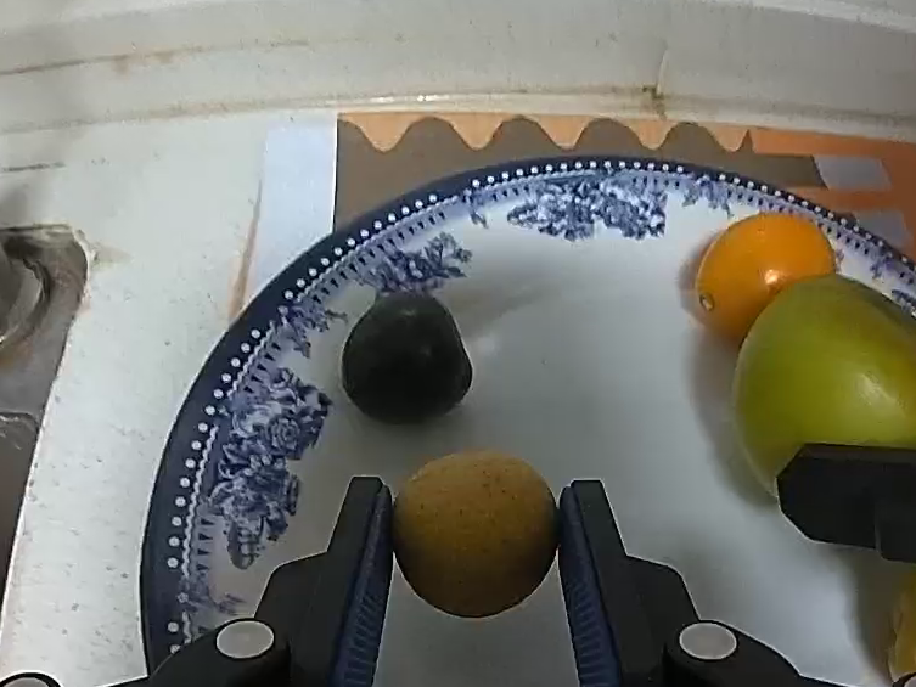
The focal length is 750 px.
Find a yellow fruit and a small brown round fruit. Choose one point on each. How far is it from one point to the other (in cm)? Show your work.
Yellow fruit: pixel (837, 366), depth ≈ 12.3 cm
Small brown round fruit: pixel (472, 514), depth ≈ 10.7 cm
Offset in the image plane ≈ 6.9 cm
Depth offset = 12.3 - 10.7 = 1.6 cm
Total distance = √(offset in the image plane² + depth offset²) = √(6.9² + 1.6²) = 7.1 cm
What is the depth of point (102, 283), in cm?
19.2
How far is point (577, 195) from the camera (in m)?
0.201
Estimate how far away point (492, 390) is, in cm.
16.7
